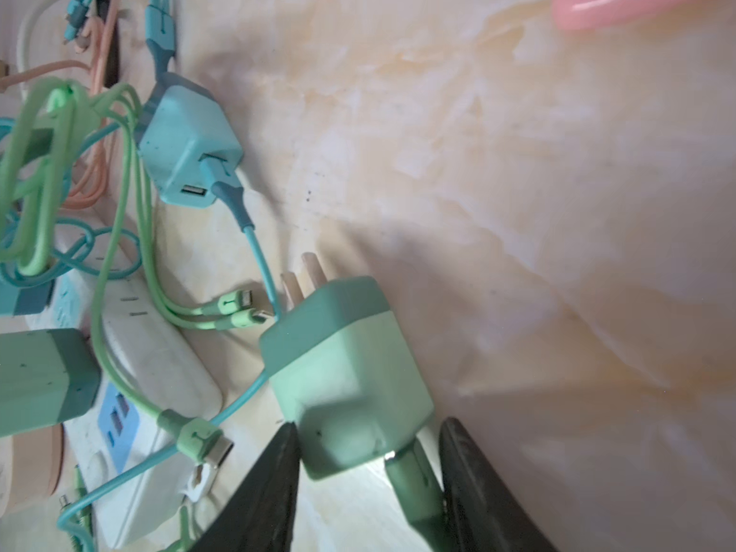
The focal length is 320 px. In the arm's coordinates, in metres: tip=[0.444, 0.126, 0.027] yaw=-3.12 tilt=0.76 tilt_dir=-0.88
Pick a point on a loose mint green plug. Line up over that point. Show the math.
Loose mint green plug: pixel (345, 373)
Spot straight below the gripper: (372, 440)
Offset right in the image ≈ 0.001 m
Offset up in the image ≈ 0.021 m
Image right, in the arm's axes = (cos(yaw), sin(yaw)) = (cos(-3.12), sin(-3.12)) = (-1.000, -0.022)
Image up, in the arm's axes = (-sin(yaw), cos(yaw)) = (0.022, -1.000)
Move = offset right × image right + offset up × image up = 0.001 × (-1.000, -0.022) + 0.021 × (0.022, -1.000) = (-0.001, -0.021) m
Goal = tip + move = (0.444, 0.126) + (-0.001, -0.021) = (0.443, 0.105) m
Length of the move = √((-0.001)² + (-0.021)²) = 0.021 m
Lined up already (within 0.02 m)? 0.021 ≥ 0.02, so no
